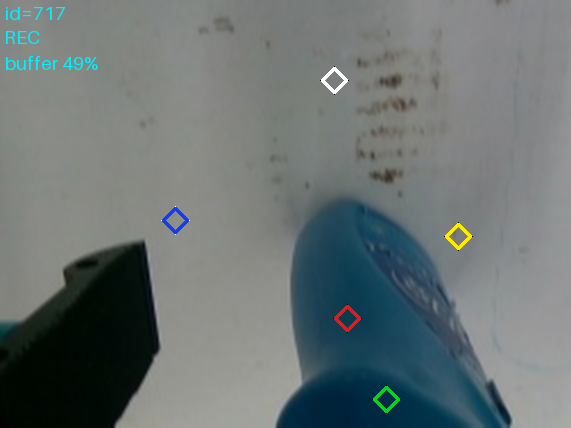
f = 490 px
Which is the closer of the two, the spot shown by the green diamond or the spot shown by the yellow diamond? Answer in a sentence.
Between the spot shown by the yellow diamond and the spot shown by the green diamond, the nearer to the camera turns out to be the spot shown by the green diamond.
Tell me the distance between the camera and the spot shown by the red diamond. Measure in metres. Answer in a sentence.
Seen from the camera, the spot shown by the red diamond lies at a depth of 0.135 m.
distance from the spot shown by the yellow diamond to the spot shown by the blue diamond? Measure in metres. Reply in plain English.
Straight-line distance, the spot shown by the yellow diamond to the spot shown by the blue diamond: 0.147 m.
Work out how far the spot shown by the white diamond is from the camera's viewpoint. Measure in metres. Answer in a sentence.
Measured from the camera, the spot shown by the white diamond is 0.232 m away.
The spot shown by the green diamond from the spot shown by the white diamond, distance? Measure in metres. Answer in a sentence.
The distance of the spot shown by the green diamond from the spot shown by the white diamond is about 0.163 m.
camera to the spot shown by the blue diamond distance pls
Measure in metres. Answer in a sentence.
Looking through the camera, the spot shown by the blue diamond is about 0.258 m away.
